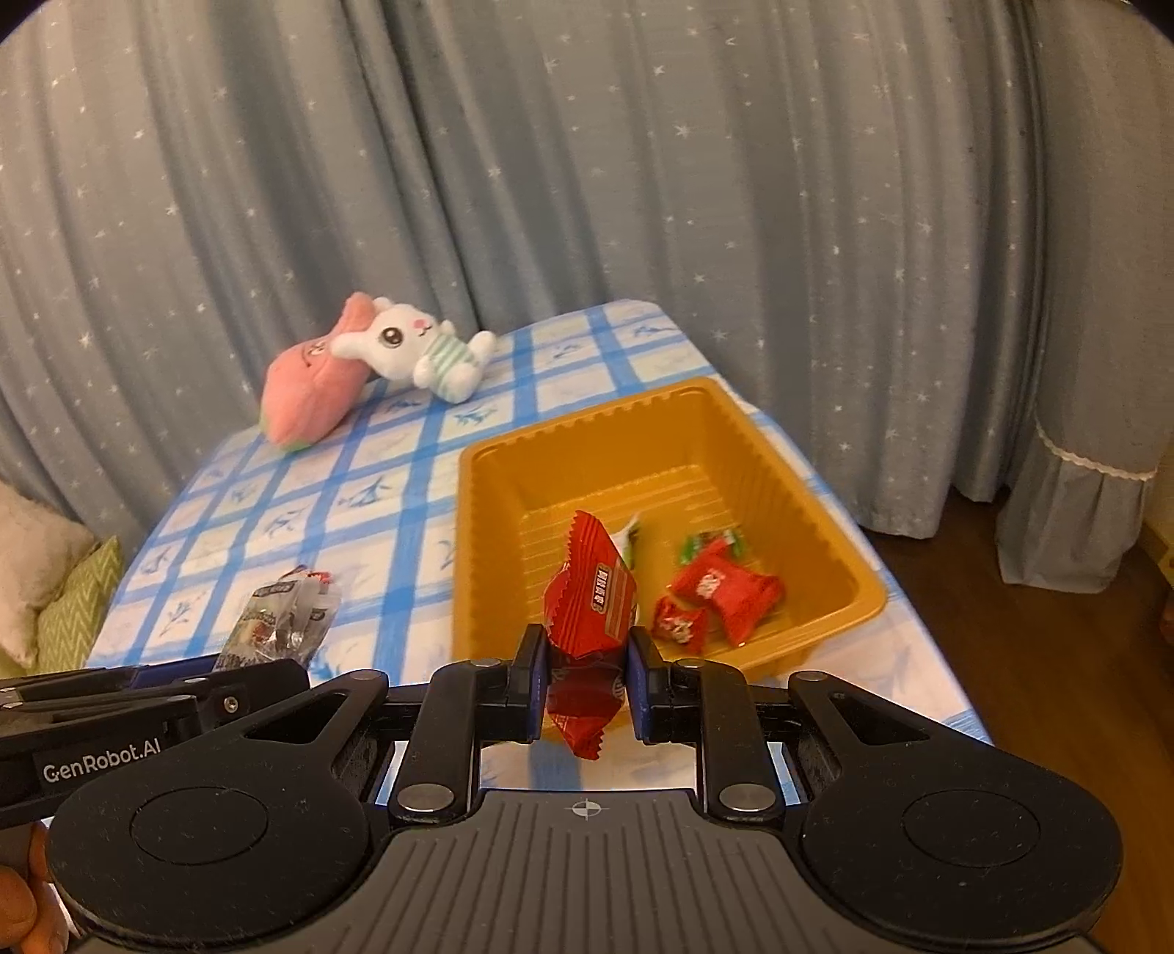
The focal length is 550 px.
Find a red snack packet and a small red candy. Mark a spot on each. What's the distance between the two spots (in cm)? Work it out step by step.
Red snack packet: pixel (739, 594), depth ~ 31.2 cm
Small red candy: pixel (674, 624), depth ~ 31.0 cm
Difference across the image ~ 4.2 cm
Depth difference = 31.2 - 31.0 = 0.2 cm
Distance = sqrt(difference across the image**2 + depth difference**2) = sqrt(4.2**2 + 0.2**2) = 4.2 cm
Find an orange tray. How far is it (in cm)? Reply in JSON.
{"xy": [674, 455], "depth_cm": 45.5}
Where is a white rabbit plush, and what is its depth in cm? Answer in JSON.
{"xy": [405, 346], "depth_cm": 61.4}
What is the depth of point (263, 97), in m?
0.596
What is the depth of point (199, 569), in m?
0.532
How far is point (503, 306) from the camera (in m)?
0.860
